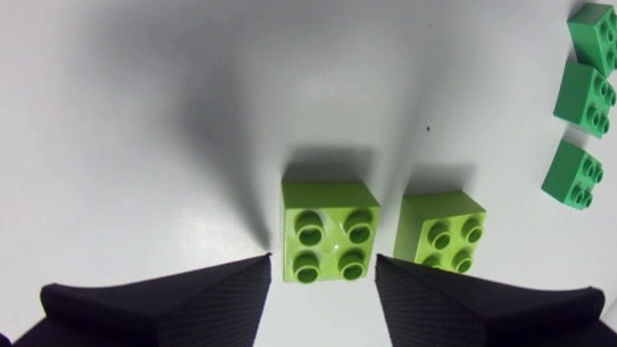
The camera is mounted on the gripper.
I want to know how far the white tabletop @ 115,93 is from the camera.
0.085 m
distance from camera to the point at 235,56?
0.088 m
What's the range from the camera to the point at 227,19?
0.083 m
How far from the white tabletop @ 115,93 is the lime brick @ 329,231?
0.086 m
